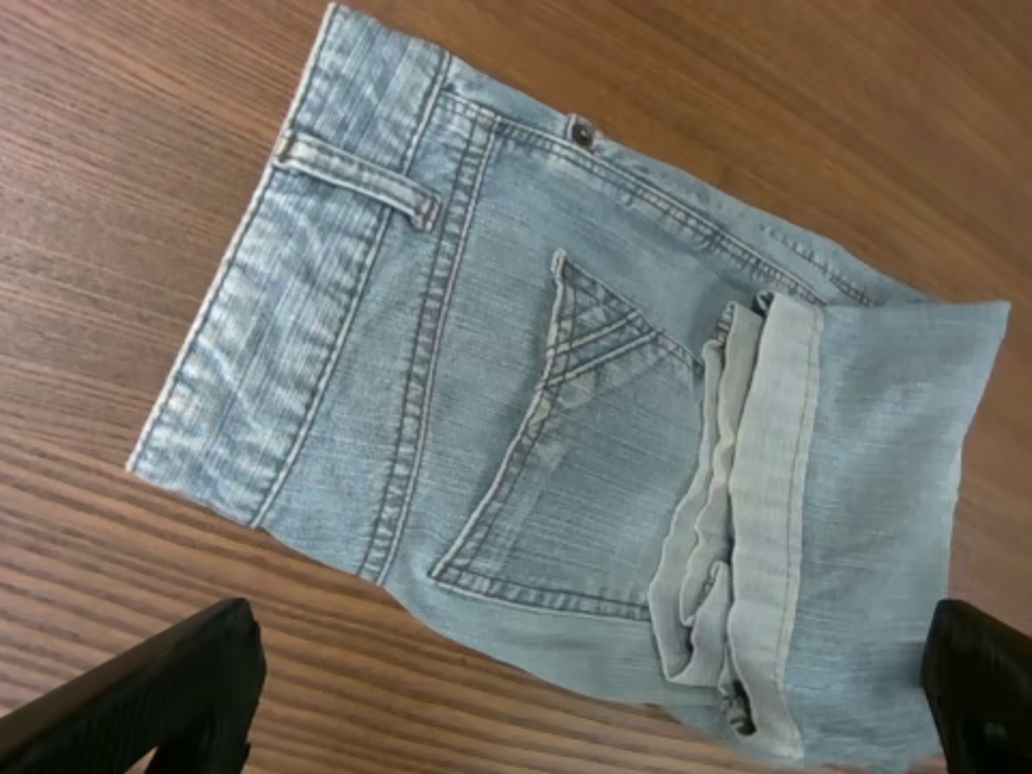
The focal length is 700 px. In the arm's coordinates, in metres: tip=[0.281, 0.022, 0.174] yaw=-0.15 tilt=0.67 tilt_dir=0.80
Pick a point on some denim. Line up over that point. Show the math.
Denim: at (551, 388)
Where the gripper would land: (385, 506)
Error right in the image ≈ 0.064 m
Error up in the image ≈ 0.048 m
Image right, in the arm's axes = (cos(yaw), sin(yaw)) = (cos(-0.15), sin(-0.15)) = (0.989, -0.149)
Image up, in the arm's axes = (-sin(yaw), cos(yaw)) = (0.149, 0.989)
Move = error right · image right + error up · image up = 0.064 · (0.989, -0.149) + 0.048 · (0.149, 0.989) = (0.070, 0.038) m
New position = tip + move = (0.281, 0.022) + (0.070, 0.038) = (0.351, 0.060) m
Length of the move = √(0.070² + 0.038²) = 0.080 m
Lined up to begin with (within 0.02 m)? 0.080 ≥ 0.02, so no
